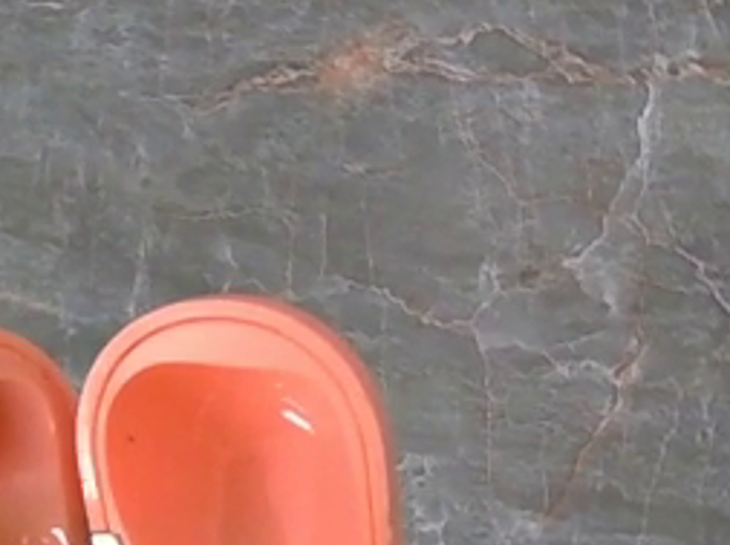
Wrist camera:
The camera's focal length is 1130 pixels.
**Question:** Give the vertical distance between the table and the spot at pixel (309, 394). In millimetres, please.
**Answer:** Roughly 159 millimetres.

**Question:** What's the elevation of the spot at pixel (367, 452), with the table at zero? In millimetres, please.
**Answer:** Roughly 158 millimetres.

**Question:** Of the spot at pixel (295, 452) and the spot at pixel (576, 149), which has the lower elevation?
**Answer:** The spot at pixel (576, 149).

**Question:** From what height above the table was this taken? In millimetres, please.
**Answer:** Roughly 230 millimetres.

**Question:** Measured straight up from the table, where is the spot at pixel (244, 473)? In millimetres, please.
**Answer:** Roughly 155 millimetres.

